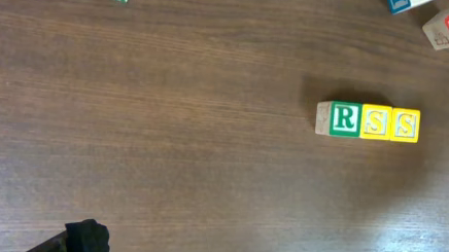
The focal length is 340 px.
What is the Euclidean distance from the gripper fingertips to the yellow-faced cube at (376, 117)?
It's 22.8 cm.
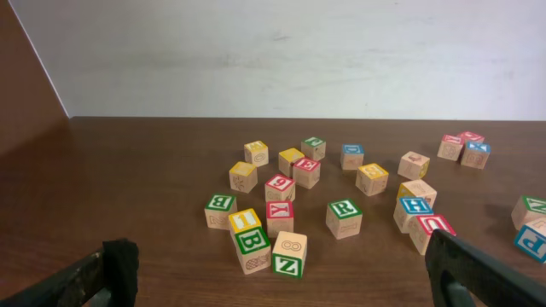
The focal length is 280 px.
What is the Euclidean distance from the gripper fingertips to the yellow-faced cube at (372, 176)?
It's 30.7 cm.
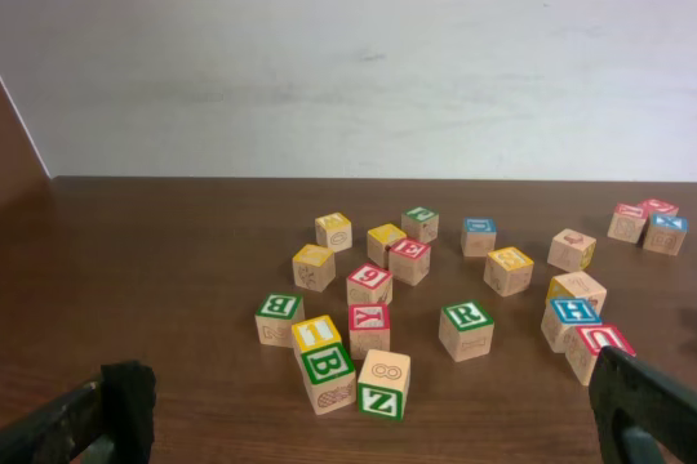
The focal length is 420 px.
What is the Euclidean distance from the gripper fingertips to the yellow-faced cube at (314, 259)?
It's 29.9 cm.
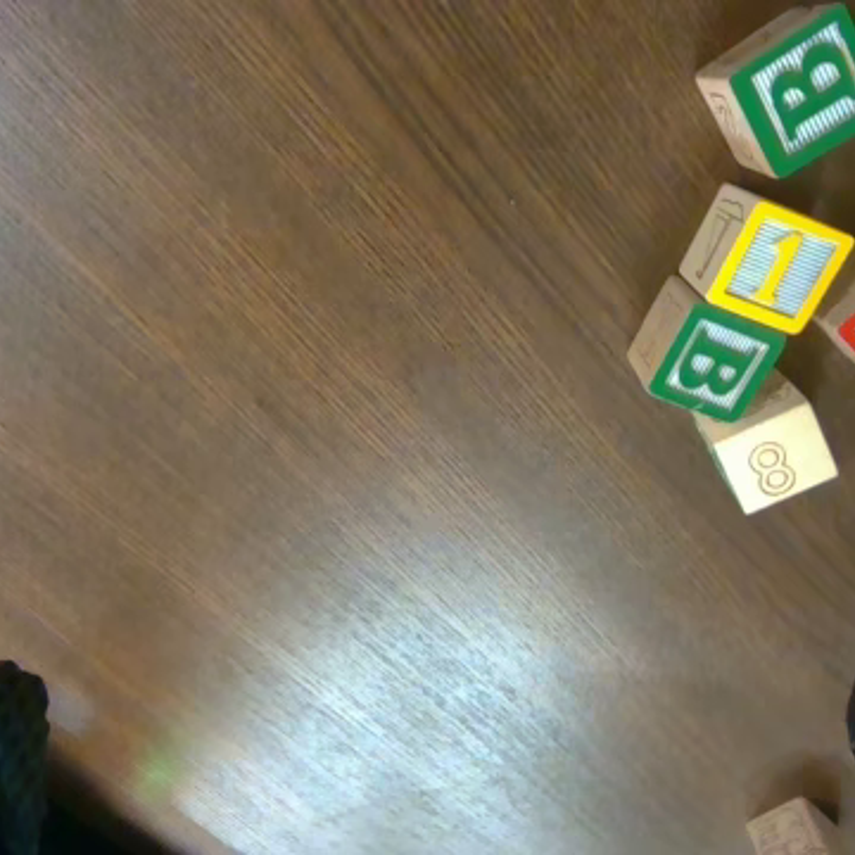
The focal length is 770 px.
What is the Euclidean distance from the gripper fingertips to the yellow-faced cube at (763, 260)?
It's 16.6 cm.
